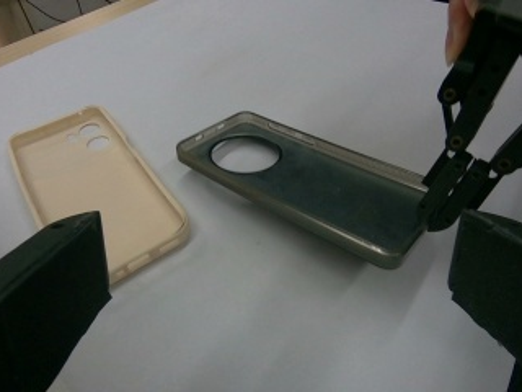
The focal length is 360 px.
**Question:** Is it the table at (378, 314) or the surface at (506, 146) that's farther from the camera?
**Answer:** table at (378, 314)

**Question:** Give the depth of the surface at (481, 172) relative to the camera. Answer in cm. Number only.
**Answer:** 16.9

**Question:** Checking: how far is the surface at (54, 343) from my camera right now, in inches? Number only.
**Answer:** 2.7

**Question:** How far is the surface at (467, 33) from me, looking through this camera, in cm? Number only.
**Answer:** 15.4

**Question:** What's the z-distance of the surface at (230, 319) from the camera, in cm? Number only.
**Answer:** 19.4

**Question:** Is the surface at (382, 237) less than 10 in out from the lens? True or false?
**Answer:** true

